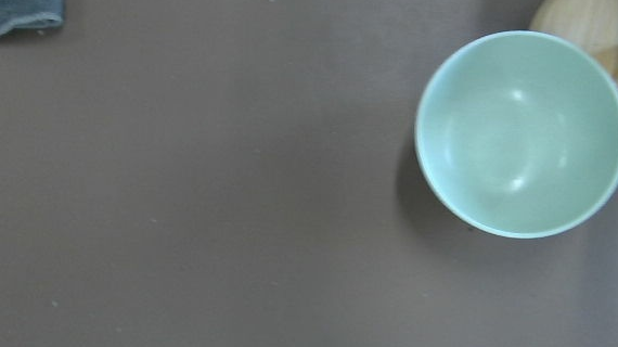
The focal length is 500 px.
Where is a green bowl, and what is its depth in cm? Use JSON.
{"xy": [522, 130], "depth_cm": 36.5}
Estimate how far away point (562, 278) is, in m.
0.36
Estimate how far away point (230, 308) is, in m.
0.36
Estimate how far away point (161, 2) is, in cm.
38.9
